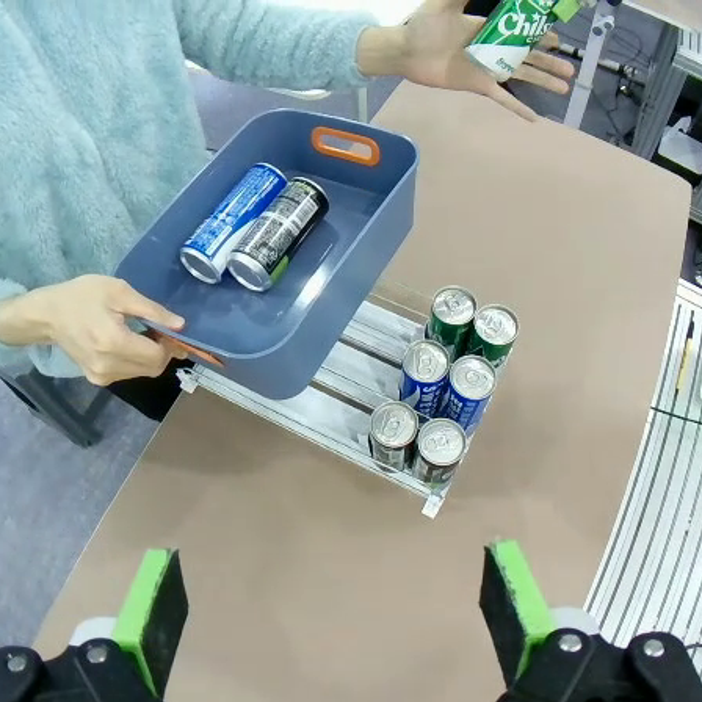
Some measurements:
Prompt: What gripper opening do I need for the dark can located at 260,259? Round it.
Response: 2 in

